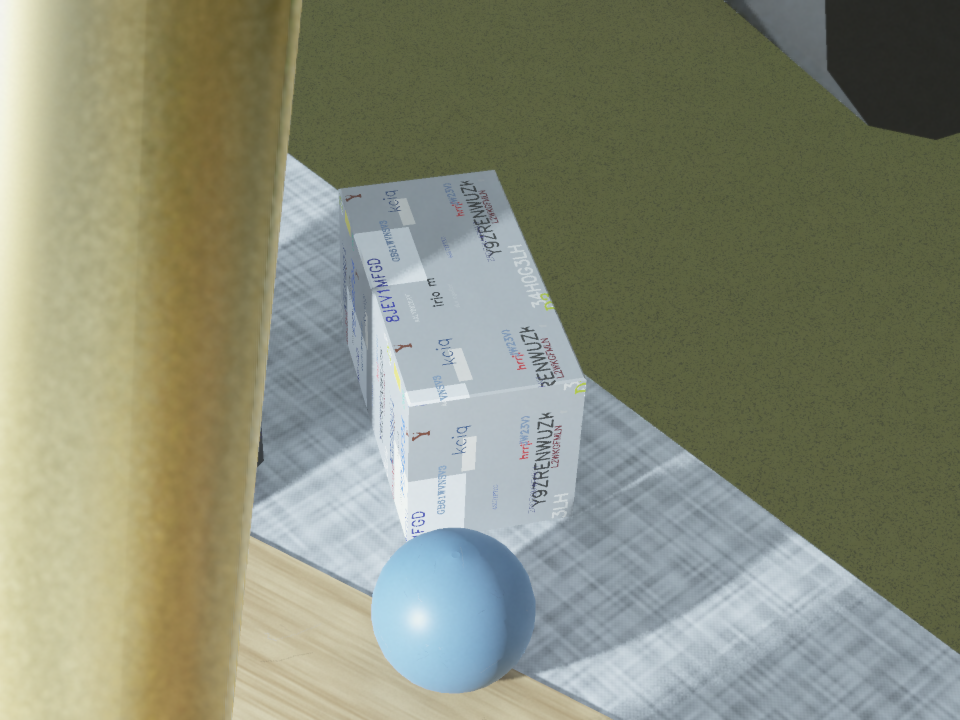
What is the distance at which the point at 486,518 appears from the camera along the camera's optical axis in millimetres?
671

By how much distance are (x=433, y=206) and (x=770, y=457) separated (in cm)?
101.2

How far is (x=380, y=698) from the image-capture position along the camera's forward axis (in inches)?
24.19

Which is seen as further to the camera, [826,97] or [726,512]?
[826,97]

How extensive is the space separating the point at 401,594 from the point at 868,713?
17.2 centimetres

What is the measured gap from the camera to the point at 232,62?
0.821 ft

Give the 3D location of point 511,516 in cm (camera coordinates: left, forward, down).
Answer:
(-1.2, 67.3, 6.0)

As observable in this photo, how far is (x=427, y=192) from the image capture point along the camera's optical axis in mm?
713

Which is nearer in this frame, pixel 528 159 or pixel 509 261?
pixel 509 261

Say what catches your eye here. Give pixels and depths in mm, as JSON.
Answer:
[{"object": "box", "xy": [458, 354], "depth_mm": 641}]

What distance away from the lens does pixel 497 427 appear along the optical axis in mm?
639

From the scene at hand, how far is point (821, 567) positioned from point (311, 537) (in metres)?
0.194

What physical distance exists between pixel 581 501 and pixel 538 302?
8.3 cm

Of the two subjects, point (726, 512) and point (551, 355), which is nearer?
point (551, 355)

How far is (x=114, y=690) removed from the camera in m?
0.323

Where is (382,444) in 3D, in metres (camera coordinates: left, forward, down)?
(0.038, 0.694, 0.033)

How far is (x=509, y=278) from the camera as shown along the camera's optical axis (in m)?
0.674

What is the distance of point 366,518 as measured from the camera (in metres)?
0.679
